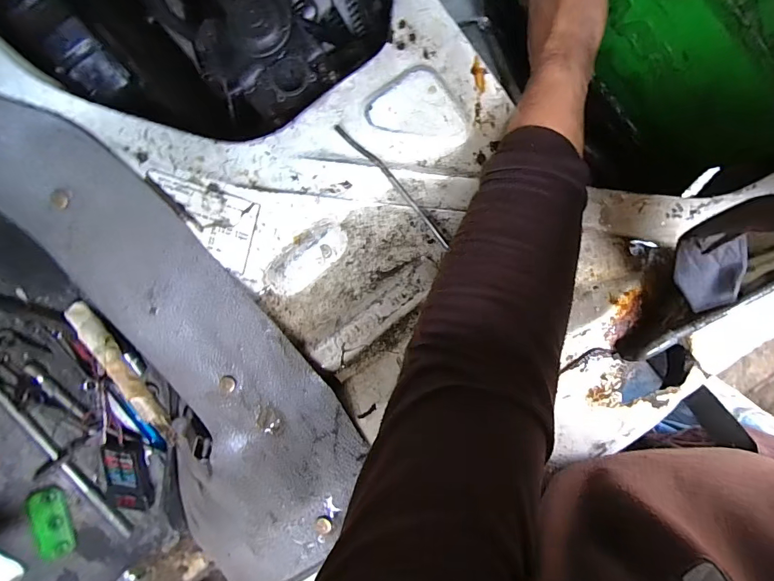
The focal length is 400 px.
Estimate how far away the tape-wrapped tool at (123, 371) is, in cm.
52.5
